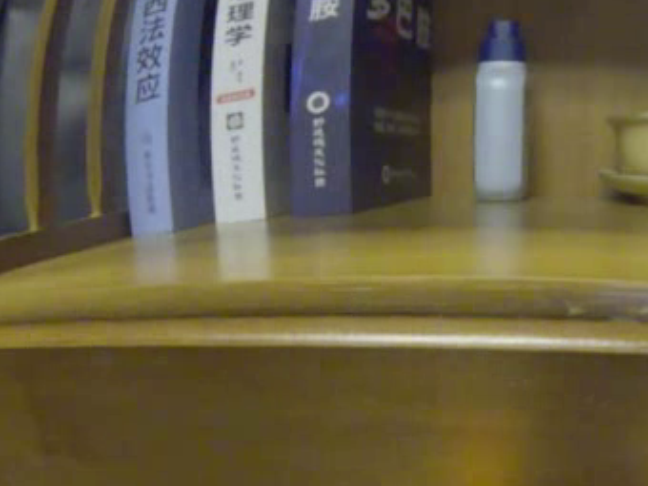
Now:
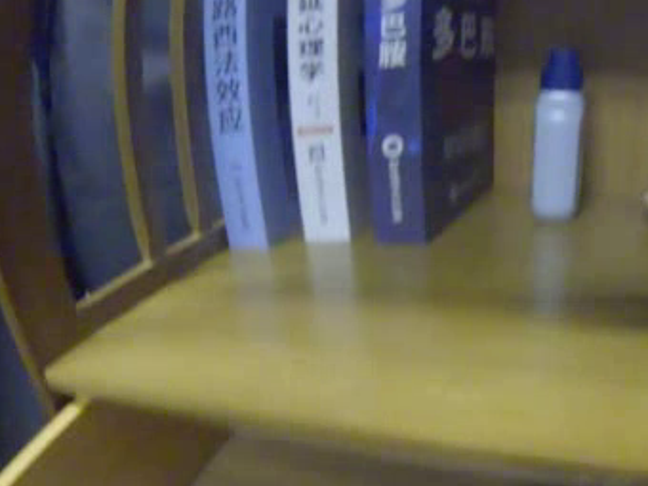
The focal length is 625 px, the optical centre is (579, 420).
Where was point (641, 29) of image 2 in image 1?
[578, 19]
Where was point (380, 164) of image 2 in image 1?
[303, 125]
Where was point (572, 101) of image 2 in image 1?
[514, 70]
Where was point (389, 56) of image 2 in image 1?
[321, 10]
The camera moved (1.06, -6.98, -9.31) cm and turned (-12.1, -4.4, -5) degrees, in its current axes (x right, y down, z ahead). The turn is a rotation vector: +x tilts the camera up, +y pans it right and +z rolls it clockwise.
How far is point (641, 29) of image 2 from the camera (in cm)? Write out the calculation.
Match in image 1: (578, 19)
Lens distortion: too large to triangulate
Depth ≈ 38.3 cm
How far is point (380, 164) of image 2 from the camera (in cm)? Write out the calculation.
Match in image 1: (303, 125)
Lens distortion: too large to triangulate
Depth ≈ 32.7 cm
